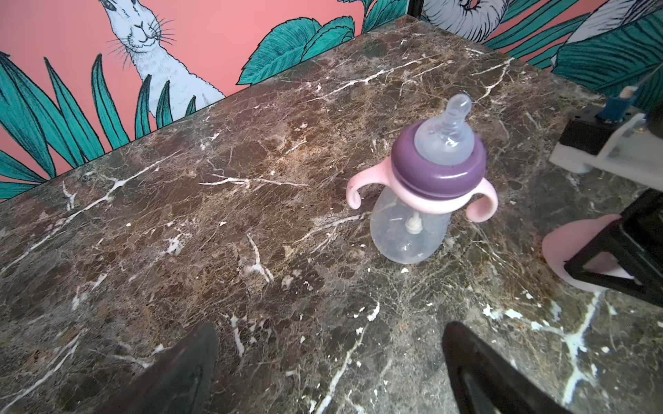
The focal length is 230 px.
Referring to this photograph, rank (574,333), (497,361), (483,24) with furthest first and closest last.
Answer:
(483,24) > (574,333) > (497,361)

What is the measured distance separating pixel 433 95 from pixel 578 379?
16.02 inches

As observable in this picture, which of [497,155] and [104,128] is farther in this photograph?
[104,128]

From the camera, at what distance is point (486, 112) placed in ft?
1.322

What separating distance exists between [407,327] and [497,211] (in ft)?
0.616

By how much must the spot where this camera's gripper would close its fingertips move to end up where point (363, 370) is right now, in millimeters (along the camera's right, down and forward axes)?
(36, 102, 127)

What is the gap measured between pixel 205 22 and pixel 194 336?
1.664 feet

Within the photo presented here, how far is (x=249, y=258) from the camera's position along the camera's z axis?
0.289 m

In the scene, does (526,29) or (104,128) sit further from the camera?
(526,29)

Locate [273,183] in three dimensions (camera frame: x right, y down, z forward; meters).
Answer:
(-0.078, -0.025, 0.349)

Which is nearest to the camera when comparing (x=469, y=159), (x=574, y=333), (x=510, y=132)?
(x=469, y=159)

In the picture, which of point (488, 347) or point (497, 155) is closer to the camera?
point (488, 347)

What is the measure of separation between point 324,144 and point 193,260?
246 millimetres

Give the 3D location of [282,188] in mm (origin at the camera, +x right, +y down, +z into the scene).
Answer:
(-63, -17, 343)

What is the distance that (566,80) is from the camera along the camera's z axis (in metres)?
0.436

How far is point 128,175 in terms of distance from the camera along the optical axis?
37.4 centimetres

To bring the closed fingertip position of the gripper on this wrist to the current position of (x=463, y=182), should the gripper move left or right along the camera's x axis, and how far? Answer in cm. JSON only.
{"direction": "right", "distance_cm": 9.4}

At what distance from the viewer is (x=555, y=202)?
30.4 centimetres

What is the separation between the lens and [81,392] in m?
0.226

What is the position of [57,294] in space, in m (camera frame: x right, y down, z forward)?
(-0.321, 0.106, 0.278)

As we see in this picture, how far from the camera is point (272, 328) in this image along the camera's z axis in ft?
0.806

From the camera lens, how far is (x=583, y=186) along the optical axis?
0.313 m

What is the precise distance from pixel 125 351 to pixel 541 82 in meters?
0.737

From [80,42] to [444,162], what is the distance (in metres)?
0.511

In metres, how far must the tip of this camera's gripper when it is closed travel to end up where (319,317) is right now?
0.168

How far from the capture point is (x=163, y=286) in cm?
27.6

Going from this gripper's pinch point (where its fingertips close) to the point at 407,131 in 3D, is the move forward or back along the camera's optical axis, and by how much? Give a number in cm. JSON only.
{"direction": "forward", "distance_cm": 8.0}
